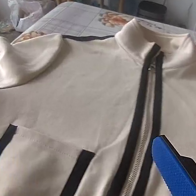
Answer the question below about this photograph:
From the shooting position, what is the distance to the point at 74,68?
34.6 centimetres

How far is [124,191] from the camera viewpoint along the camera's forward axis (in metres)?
0.200

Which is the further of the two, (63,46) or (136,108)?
(63,46)

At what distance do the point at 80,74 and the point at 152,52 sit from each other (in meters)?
0.154

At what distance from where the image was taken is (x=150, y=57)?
0.366 m

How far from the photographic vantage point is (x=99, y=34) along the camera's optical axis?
446 mm

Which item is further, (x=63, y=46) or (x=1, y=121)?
(x=63, y=46)

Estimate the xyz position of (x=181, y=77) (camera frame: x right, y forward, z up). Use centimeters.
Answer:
(16.4, 35.0, 3.7)

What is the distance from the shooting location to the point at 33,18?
1.284 m

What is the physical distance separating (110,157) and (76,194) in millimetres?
63

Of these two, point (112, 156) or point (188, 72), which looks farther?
point (188, 72)

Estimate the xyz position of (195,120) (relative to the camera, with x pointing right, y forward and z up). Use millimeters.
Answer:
(158, 281, -38)

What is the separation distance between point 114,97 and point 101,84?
1.32 inches

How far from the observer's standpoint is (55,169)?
0.695 ft

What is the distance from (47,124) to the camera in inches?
10.06

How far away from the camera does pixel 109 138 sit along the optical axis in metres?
0.251

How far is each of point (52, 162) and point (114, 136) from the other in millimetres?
89
